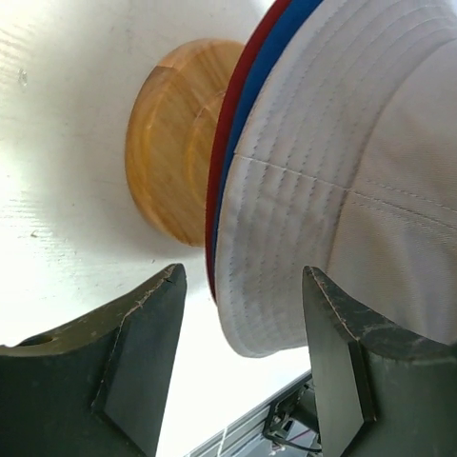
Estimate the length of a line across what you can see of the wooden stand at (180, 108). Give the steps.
Physical span: about 12.6 cm
Opposite edges: (157, 229), (194, 42)
Apparent span = sqrt((194 - 157)^2 + (229 - 42)^2) = 191 px
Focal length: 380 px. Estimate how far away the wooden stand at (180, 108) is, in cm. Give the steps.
Depth = focal length * physical span / apparent span = 380 * 12.6 / 191 = 25.1 cm
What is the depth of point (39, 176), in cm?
19.8
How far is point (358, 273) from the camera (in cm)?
16.3
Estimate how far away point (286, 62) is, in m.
0.15
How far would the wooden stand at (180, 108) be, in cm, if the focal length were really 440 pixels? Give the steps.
Depth = focal length * physical span / apparent span = 440 * 12.6 / 191 = 29.0 cm
